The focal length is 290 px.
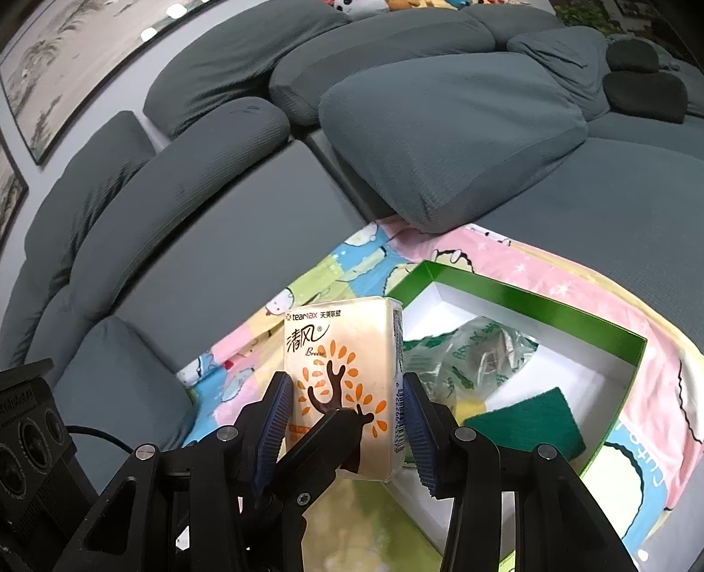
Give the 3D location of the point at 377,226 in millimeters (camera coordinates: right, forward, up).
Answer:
(56, 629, 132)

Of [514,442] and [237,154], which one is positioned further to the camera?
[237,154]

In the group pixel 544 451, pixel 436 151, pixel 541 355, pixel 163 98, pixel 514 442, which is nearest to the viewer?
pixel 544 451

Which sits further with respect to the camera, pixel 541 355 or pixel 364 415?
pixel 541 355

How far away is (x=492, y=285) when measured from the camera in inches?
10.27

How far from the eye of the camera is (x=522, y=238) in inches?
14.87

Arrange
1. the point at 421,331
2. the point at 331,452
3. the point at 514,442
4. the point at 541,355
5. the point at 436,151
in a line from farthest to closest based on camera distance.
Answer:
the point at 436,151
the point at 421,331
the point at 541,355
the point at 514,442
the point at 331,452

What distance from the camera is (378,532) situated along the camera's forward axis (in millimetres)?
185

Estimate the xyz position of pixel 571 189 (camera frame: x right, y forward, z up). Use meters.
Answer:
(0.407, 0.397, 0.187)

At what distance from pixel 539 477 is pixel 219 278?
2.153 feet

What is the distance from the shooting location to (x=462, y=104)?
16.31 inches

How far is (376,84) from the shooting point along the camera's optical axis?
412 mm

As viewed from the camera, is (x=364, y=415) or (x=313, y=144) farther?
(x=313, y=144)

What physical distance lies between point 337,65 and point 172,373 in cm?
84.6

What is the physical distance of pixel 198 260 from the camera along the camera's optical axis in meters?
0.59

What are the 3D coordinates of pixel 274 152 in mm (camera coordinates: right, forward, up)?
(-173, 588, 305)

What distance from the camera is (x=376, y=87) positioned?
1.352ft

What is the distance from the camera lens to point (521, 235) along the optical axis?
0.38 meters

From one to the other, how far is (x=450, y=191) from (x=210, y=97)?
1.904 ft

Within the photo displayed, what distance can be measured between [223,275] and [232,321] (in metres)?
0.11

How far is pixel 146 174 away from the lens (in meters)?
0.50

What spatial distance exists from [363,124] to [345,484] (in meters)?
0.51

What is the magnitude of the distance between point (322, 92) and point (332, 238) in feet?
1.12
